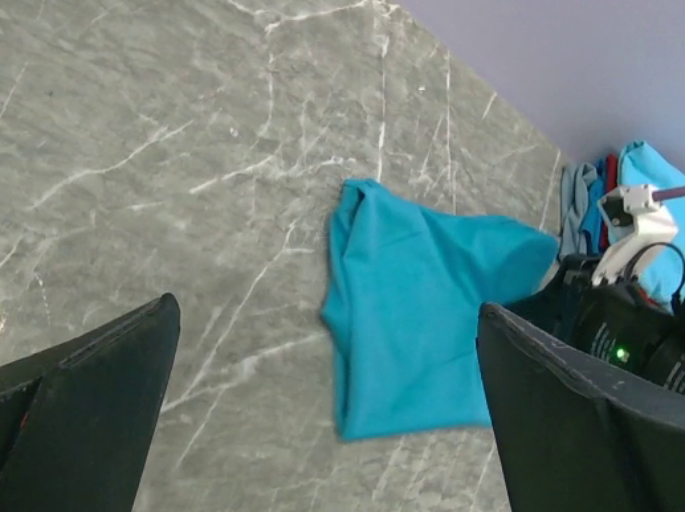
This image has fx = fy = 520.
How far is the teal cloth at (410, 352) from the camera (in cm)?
48.4
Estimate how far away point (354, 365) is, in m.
0.410
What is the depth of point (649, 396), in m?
0.082
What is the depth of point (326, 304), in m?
0.418
